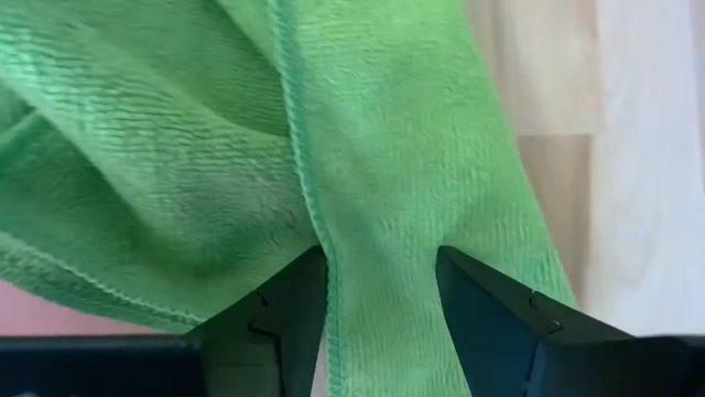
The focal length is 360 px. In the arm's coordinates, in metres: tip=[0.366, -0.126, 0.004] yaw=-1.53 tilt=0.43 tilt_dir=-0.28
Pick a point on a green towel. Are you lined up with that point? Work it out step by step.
Green towel: at (234, 131)
Spot straight below the gripper: (385, 262)
Error right in the image ≈ -0.045 m
Error up in the image ≈ 0.039 m
Image right, in the arm's axes = (cos(yaw), sin(yaw)) = (cos(-1.53), sin(-1.53)) = (0.041, -0.999)
Image up, in the arm's axes = (-sin(yaw), cos(yaw)) = (0.999, 0.041)
Move = error right × image right + error up × image up = -0.045 × (0.041, -0.999) + 0.039 × (0.999, 0.041) = (0.037, 0.047) m
Target = tip + move = (0.366, -0.126) + (0.037, 0.047) = (0.403, -0.079) m
Distance to move = √(0.037² + 0.047²) = 0.060 m
Lined up (within 0.02 m)? 0.060 ≥ 0.02, so no
